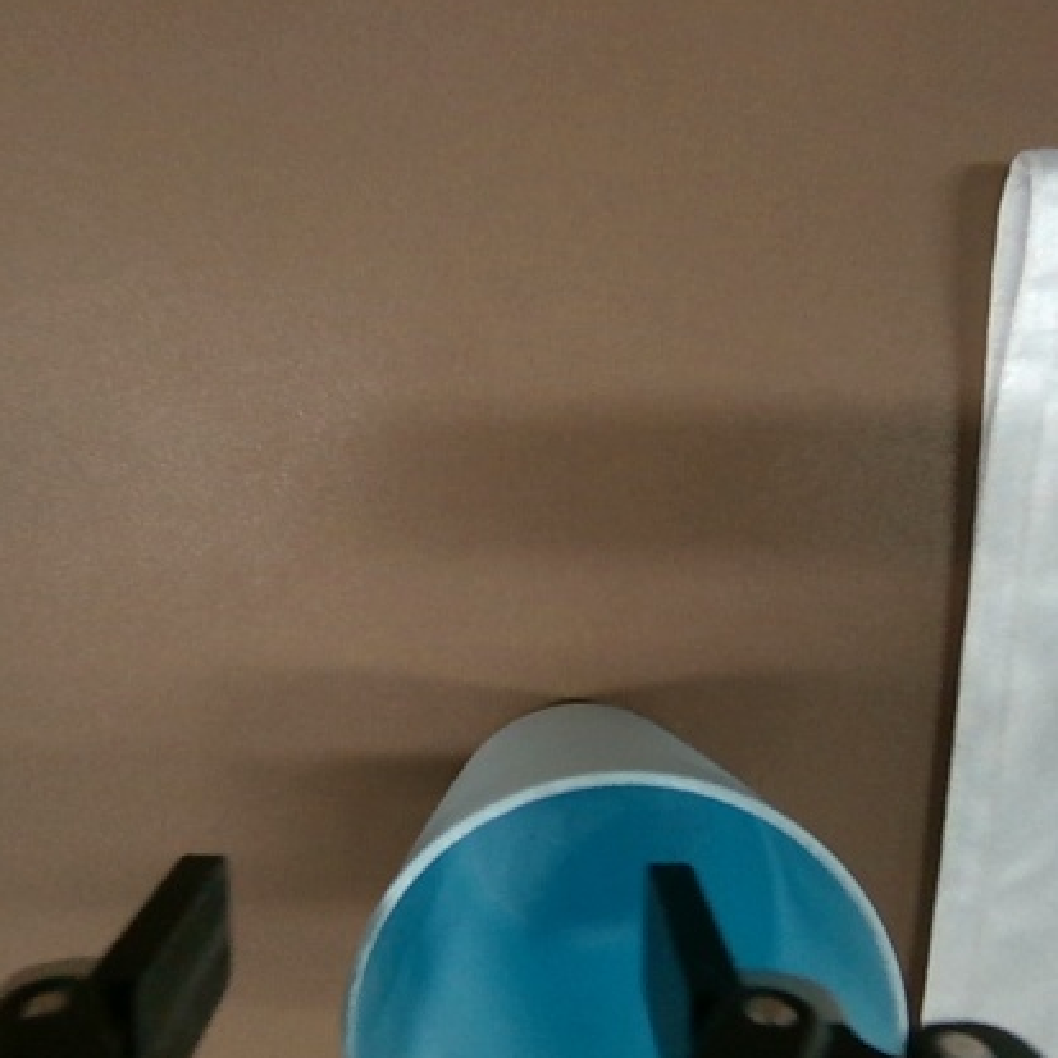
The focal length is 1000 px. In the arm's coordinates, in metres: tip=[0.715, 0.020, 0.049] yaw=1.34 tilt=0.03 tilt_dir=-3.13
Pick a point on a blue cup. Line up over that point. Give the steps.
Blue cup: at (498, 1005)
Spot straight below the gripper: (451, 829)
Offset right in the image ≈ 0.010 m
Offset up in the image ≈ -0.026 m
Image right, in the arm's axes = (cos(yaw), sin(yaw)) = (cos(1.34), sin(1.34)) = (0.229, 0.973)
Image up, in the arm's axes = (-sin(yaw), cos(yaw)) = (-0.973, 0.229)
Move = offset right * image right + offset up * image up = 0.010 * (0.229, 0.973) + (-0.026) * (-0.973, 0.229) = (0.028, 0.004) m
New position = tip + move = (0.715, 0.020) + (0.028, 0.004) = (0.743, 0.024) m
Distance to move = sqrt(0.028^2 + 0.004^2) = 0.028 m
Lined up before moving (within 0.02 m)? 0.028 >= 0.02, so no
